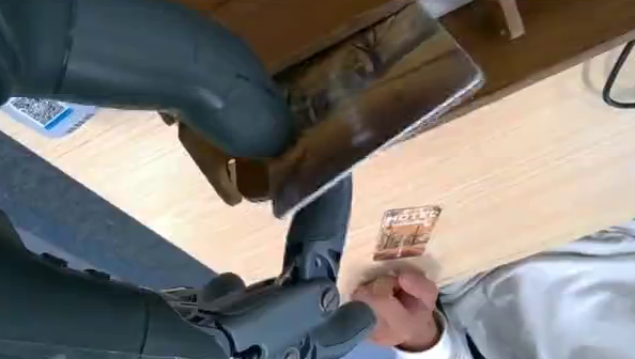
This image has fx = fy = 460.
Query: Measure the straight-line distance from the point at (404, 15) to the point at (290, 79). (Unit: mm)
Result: About 37 millimeters.
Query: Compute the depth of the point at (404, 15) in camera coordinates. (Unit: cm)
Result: About 12.7 centimeters.
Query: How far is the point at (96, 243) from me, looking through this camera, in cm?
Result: About 159.6 centimeters.
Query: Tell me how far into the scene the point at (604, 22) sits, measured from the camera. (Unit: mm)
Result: About 128 millimeters.
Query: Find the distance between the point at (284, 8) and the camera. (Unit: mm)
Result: About 152 millimeters.
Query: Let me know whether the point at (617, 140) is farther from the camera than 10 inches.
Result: Yes.
